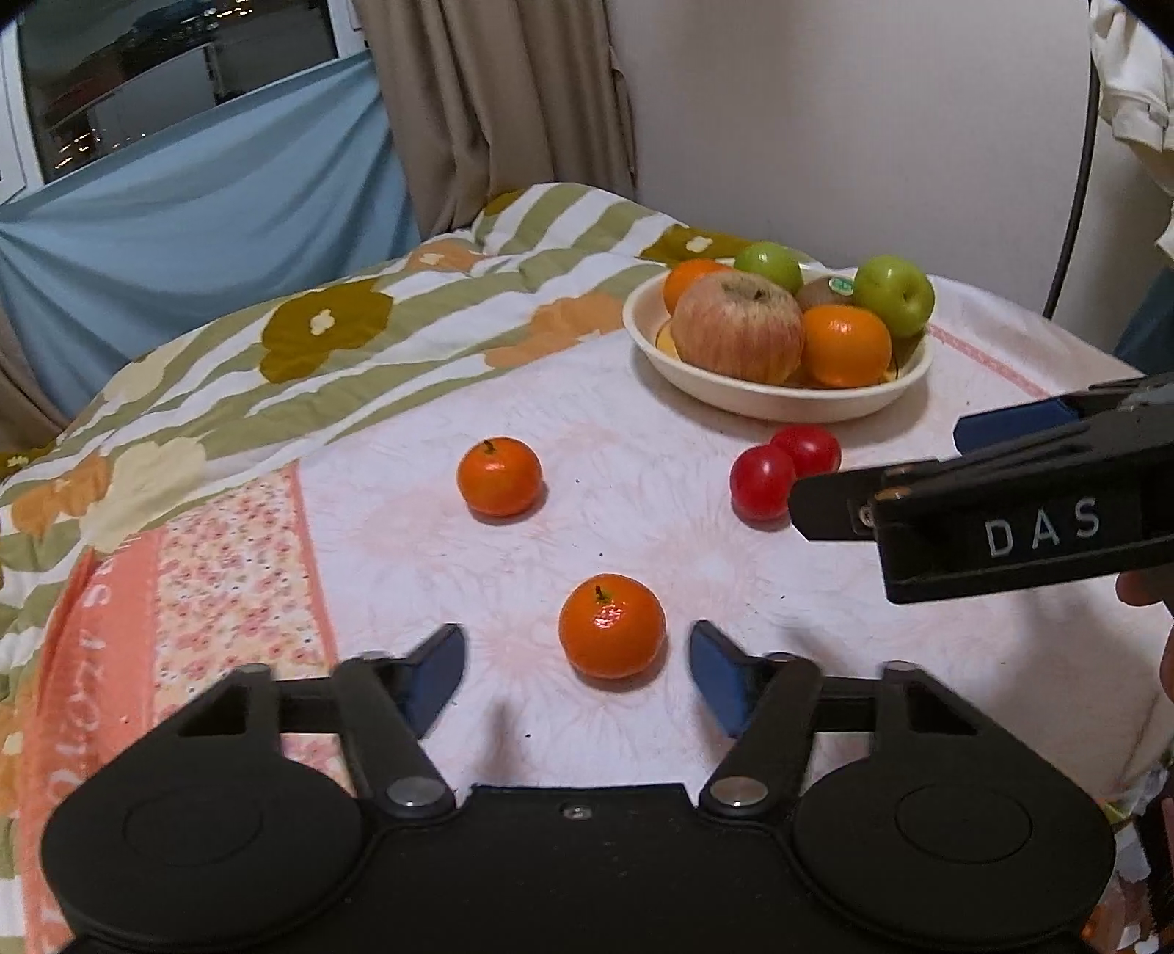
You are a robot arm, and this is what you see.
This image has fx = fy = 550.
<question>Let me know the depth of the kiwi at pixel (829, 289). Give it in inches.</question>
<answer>12.4 inches.</answer>
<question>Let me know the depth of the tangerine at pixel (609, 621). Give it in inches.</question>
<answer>7.0 inches.</answer>
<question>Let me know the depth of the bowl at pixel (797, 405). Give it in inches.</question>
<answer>9.9 inches.</answer>
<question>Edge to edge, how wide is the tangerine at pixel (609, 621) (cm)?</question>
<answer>3.7 centimetres.</answer>
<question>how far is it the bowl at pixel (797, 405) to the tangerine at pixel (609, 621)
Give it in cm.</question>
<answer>15.0 centimetres.</answer>
